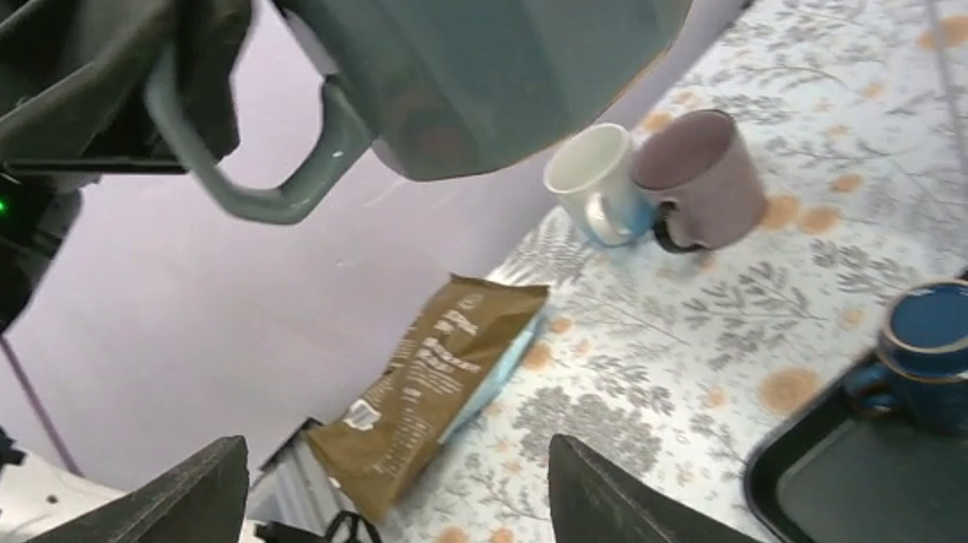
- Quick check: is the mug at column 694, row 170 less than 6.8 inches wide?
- Yes.
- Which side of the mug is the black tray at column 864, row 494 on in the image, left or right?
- Right.
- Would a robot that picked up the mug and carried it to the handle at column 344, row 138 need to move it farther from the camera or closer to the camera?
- Closer.
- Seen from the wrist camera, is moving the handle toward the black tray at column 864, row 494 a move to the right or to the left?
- Right.
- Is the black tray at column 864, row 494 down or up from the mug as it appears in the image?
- Down.
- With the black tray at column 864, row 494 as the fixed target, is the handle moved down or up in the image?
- Down.
